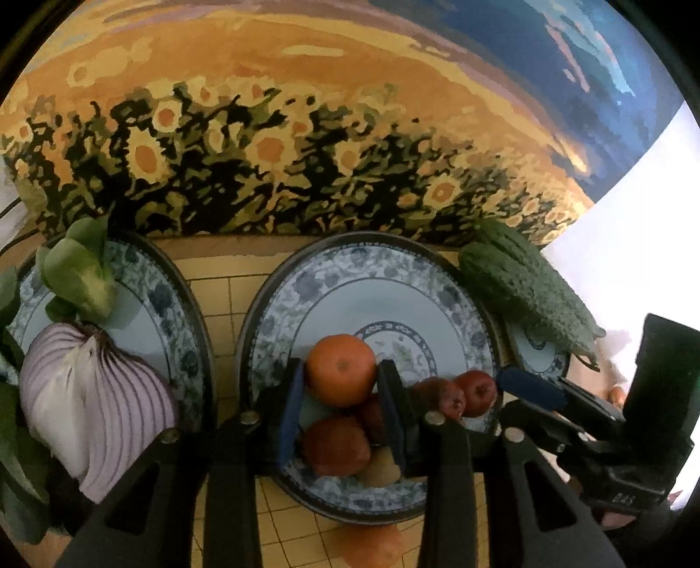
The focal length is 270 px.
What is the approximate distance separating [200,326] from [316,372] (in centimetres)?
5.8

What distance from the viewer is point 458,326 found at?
178mm

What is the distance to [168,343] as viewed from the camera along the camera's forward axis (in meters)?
0.113

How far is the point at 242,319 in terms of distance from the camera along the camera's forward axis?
13.9 centimetres

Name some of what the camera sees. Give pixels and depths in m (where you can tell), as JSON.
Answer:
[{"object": "orange tangerine", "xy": [340, 369], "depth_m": 0.113}, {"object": "halved purple onion", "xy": [101, 411]}, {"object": "tan round fruit", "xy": [381, 472], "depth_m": 0.110}, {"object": "sunflower painting", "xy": [285, 153], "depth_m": 0.113}]

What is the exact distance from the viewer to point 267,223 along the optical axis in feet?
0.510

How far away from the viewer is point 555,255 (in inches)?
11.26

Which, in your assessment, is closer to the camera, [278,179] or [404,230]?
[278,179]

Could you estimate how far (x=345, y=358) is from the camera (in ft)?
0.380

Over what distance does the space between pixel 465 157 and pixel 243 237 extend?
0.478 ft

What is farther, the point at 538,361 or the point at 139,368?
the point at 538,361

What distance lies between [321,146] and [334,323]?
0.310 ft

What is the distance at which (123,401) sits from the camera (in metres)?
0.066

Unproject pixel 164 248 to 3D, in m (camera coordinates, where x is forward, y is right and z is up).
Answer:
(0.139, -0.107, 0.030)

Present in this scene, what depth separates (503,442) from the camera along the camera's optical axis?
60 mm

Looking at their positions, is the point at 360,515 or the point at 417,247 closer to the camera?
the point at 360,515

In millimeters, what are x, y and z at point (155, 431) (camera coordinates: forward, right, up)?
(67, -62, -45)

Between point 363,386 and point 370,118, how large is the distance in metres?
0.123
